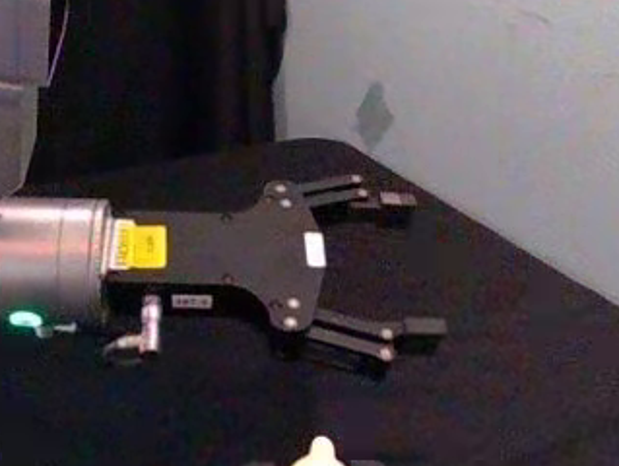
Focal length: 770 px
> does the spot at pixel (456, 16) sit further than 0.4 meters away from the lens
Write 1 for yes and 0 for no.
1
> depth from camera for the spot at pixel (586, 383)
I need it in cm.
Roughly 47.2 centimeters.
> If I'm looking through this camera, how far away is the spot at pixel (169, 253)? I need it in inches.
Its depth is about 13.2 inches.
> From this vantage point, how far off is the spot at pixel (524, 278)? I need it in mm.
The spot at pixel (524, 278) sits about 588 millimeters away.
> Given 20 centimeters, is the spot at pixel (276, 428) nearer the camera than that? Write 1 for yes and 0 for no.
0
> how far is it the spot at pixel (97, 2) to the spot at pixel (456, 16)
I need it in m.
Around 0.433 meters, point to point.
